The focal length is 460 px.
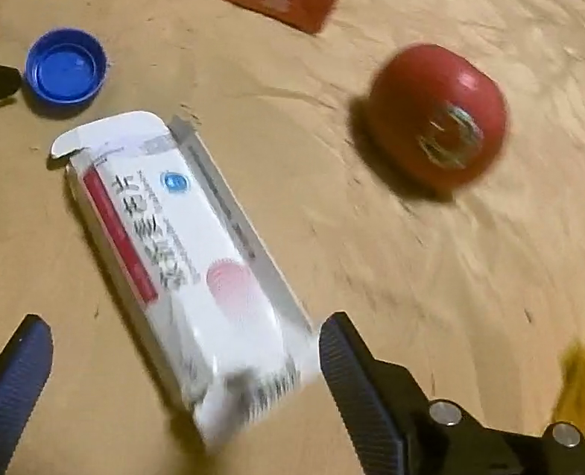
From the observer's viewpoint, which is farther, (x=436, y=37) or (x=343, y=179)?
(x=436, y=37)

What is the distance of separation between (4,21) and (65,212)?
126 millimetres

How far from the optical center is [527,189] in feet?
0.984

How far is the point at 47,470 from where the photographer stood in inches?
5.22

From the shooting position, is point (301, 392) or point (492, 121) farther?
point (492, 121)

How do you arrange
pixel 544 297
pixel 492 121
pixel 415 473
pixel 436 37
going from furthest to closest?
pixel 436 37
pixel 544 297
pixel 492 121
pixel 415 473

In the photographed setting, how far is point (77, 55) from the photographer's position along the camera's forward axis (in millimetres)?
193

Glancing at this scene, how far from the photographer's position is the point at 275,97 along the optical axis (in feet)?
0.774

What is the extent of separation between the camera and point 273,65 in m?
0.245

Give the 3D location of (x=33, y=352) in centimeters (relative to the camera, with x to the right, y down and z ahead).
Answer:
(-5.8, 2.8, 9.2)

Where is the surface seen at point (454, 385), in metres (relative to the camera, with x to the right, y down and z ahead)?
(0.082, 0.072, 0.207)

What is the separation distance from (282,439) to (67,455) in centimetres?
8.2

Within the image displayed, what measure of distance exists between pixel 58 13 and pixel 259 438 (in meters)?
0.237

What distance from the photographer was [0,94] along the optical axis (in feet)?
0.553

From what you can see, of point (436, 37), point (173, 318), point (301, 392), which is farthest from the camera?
point (436, 37)

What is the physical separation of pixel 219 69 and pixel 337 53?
0.087m

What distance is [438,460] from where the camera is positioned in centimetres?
7.6

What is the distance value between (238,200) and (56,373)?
106 mm

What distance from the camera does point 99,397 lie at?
0.151 meters

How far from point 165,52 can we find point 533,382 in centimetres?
27.5

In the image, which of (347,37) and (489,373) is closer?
(489,373)

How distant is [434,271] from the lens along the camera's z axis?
22.8cm

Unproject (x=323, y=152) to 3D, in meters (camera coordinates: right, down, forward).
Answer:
(0.016, -0.043, 0.232)
